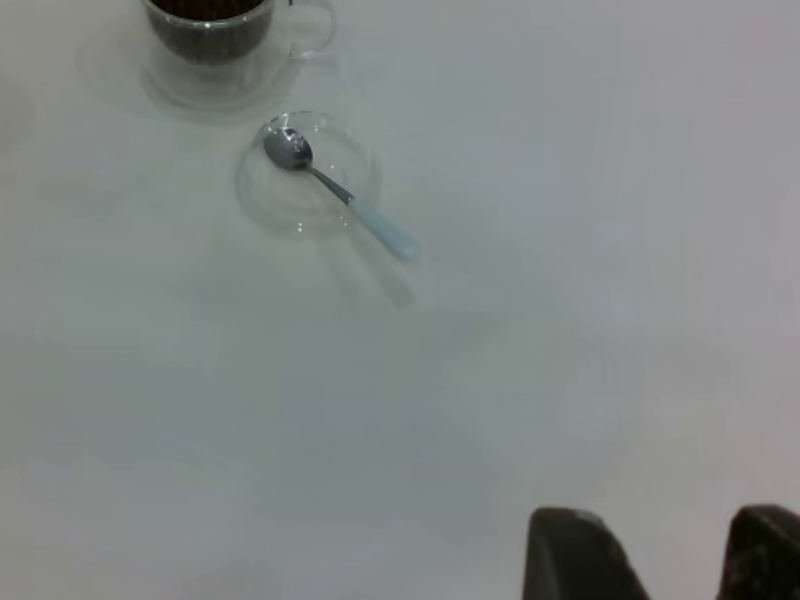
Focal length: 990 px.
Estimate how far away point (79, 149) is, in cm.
59.9
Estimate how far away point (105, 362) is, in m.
0.524
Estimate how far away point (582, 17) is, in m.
0.664
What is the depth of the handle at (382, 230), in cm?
58.2
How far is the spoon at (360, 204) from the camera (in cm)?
61.6
